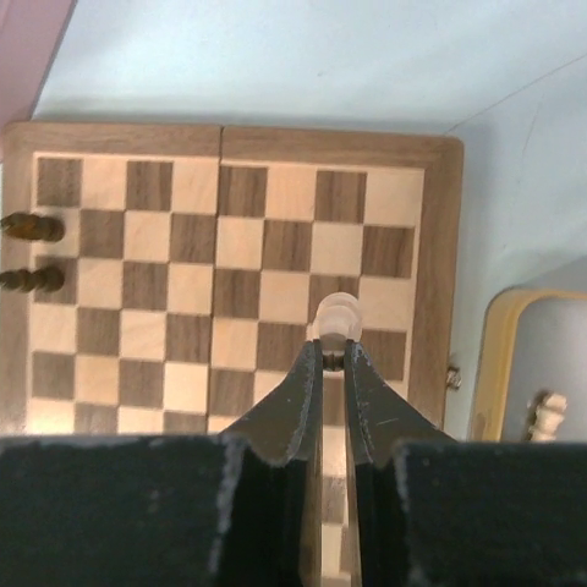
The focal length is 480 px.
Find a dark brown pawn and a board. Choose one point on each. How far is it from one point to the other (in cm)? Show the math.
Dark brown pawn: pixel (25, 226), depth ≈ 26.5 cm
Board: pixel (204, 247), depth ≈ 28.7 cm
Difference across the image ≈ 9.6 cm
Depth difference = 28.7 − 26.5 = 2.2 cm
Distance = √(difference across the image² + depth difference²) = √(9.6² + 2.2²) = 9.8 cm
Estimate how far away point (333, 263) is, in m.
0.28
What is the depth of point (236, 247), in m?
0.29
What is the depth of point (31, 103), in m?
0.31
